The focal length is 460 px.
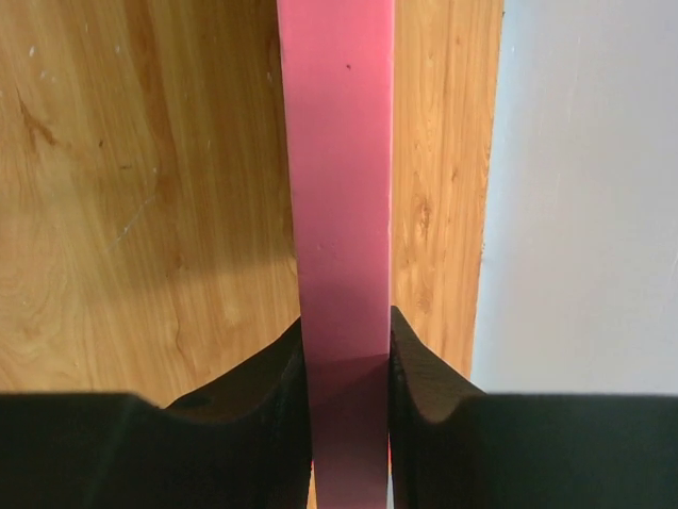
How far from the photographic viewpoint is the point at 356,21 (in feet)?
0.24

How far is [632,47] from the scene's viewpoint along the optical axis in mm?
469

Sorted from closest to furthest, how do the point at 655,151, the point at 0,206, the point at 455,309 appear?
1. the point at 0,206
2. the point at 655,151
3. the point at 455,309

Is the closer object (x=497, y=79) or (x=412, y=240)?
(x=412, y=240)

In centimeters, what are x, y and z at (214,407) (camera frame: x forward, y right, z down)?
(6.8, -1.8, 2.2)

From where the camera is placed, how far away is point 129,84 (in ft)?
0.86

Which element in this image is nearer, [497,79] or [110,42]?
[110,42]

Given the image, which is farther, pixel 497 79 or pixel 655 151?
pixel 497 79

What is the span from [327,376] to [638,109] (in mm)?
543

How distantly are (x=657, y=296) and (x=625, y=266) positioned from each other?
5.1 centimetres

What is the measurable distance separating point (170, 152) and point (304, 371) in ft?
0.75

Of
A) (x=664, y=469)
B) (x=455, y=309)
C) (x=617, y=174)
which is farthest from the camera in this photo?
(x=455, y=309)

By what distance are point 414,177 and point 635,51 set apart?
0.28 m

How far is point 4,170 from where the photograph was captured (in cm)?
23.7

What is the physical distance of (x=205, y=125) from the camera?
30.0 centimetres

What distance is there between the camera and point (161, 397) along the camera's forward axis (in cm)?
33.6

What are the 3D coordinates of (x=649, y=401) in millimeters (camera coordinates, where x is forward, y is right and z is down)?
(32, 23, 11)

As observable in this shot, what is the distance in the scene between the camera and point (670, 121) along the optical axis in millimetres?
467

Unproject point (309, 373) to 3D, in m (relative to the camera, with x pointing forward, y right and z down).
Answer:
(0.102, -0.006, 0.026)

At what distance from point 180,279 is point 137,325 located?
3.8 cm

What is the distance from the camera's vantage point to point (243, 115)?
31.6 centimetres

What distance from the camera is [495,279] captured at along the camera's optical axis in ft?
2.25

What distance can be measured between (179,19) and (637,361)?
0.64 meters
